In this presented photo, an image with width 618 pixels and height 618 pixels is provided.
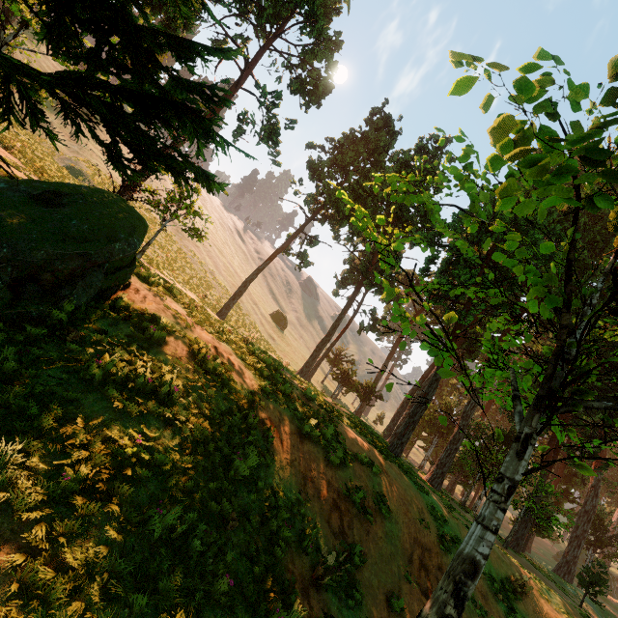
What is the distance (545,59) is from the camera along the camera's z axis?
3053 millimetres

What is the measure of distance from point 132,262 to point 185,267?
77.7ft

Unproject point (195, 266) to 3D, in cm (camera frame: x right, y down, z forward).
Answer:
(-1269, -481, 3456)

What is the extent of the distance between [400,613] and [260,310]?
145 ft

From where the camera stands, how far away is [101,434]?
5.04 metres

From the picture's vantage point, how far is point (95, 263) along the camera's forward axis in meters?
6.91

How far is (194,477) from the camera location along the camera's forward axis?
18.1ft

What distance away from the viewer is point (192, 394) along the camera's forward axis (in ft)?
23.5

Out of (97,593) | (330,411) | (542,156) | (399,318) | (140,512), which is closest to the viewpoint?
(542,156)

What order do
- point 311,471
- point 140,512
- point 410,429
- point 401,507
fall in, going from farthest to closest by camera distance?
point 410,429 > point 401,507 > point 311,471 > point 140,512

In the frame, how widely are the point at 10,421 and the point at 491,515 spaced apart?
7.18 meters

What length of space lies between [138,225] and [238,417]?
18.7 feet

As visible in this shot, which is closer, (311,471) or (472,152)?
(472,152)

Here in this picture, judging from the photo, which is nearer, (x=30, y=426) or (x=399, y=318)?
(x=30, y=426)

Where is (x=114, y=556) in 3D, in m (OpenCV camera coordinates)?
(-2.34, 2.98, 3.72)

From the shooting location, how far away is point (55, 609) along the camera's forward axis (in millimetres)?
3113

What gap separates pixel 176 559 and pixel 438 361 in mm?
5130

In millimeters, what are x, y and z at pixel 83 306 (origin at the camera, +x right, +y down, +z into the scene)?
(-4920, -53, 6742)

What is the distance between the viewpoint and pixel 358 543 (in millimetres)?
9086

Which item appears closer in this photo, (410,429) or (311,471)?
(311,471)

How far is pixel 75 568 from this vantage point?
3500mm

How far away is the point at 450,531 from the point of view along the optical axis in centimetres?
1267

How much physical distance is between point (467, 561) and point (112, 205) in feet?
34.3
